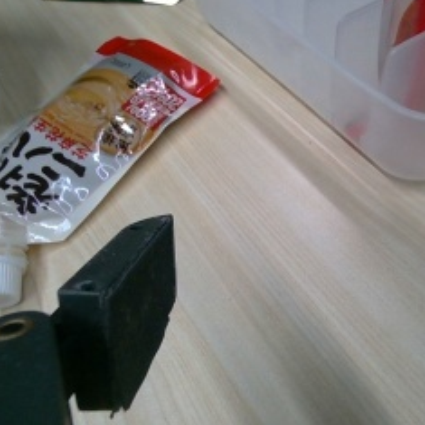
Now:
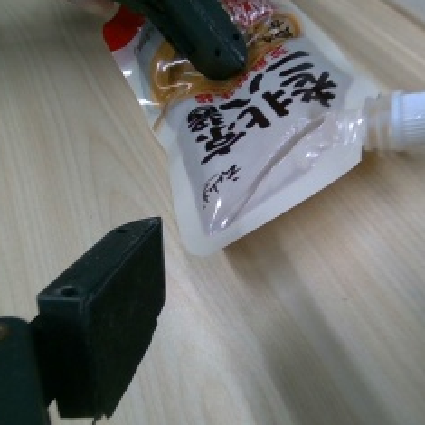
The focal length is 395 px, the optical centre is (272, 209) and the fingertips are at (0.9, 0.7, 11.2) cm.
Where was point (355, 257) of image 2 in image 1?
[234, 262]
